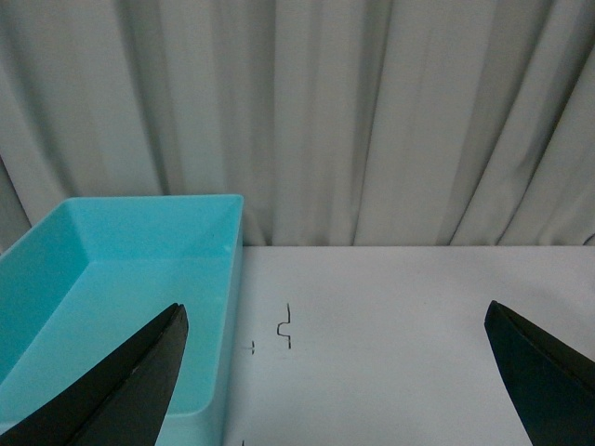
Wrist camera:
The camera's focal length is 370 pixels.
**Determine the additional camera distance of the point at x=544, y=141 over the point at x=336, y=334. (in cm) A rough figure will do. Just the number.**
7

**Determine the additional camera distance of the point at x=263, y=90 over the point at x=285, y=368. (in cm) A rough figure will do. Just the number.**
6

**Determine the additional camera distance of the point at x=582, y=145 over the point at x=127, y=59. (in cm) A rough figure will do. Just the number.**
6

